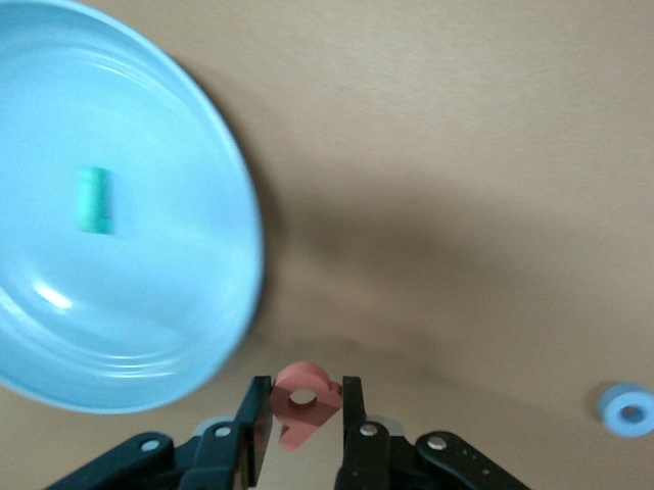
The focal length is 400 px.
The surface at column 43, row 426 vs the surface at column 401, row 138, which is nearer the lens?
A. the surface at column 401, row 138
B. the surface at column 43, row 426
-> A.
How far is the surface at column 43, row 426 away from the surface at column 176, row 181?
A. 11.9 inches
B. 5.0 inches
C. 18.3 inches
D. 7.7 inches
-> D.
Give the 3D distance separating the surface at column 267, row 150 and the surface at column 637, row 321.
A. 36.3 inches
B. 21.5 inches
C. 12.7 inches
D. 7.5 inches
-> D.
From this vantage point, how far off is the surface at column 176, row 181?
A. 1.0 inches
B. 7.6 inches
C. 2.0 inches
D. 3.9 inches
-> B.
